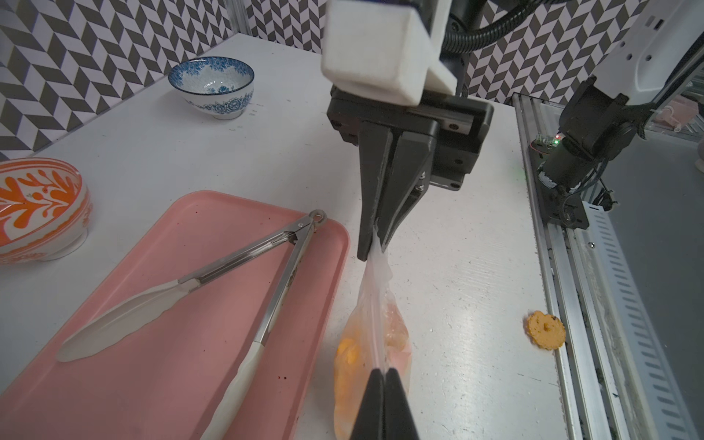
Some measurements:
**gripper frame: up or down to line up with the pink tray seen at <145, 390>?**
Go down.

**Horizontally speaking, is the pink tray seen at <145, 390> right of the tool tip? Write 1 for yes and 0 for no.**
0

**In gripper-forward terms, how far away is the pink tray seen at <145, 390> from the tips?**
That'd be 69 mm.

